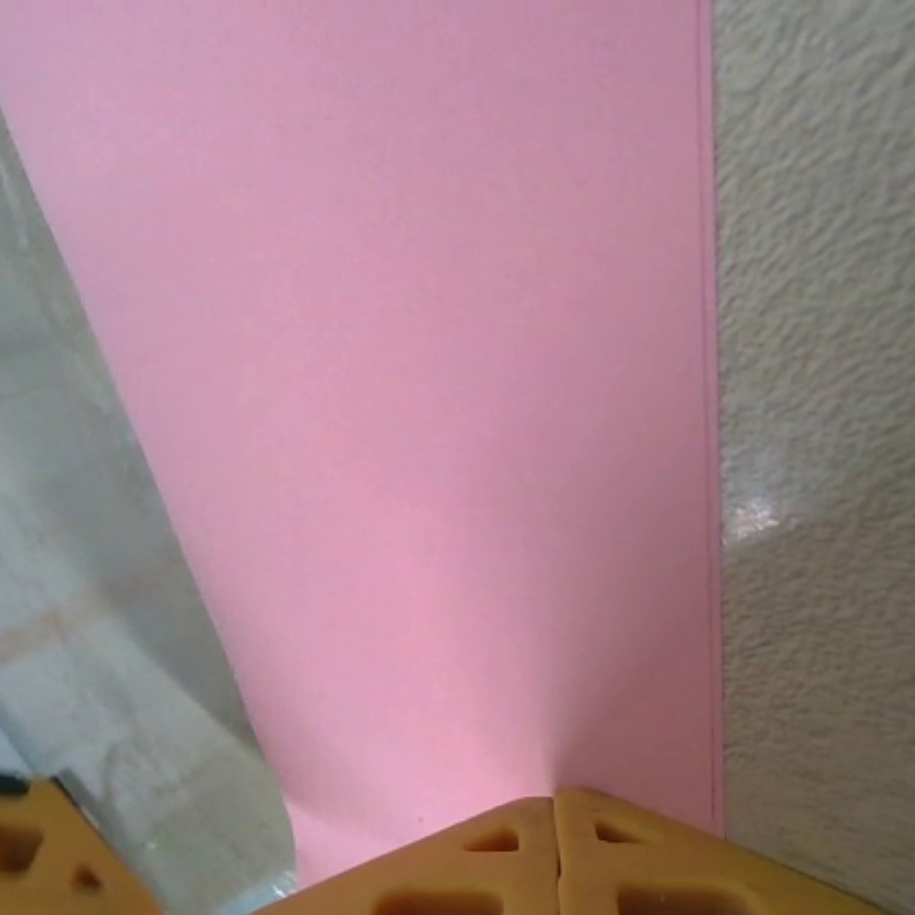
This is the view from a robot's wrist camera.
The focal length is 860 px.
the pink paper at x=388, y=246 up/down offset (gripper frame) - Up by 0.060m.
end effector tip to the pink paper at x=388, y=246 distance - 0.063m.
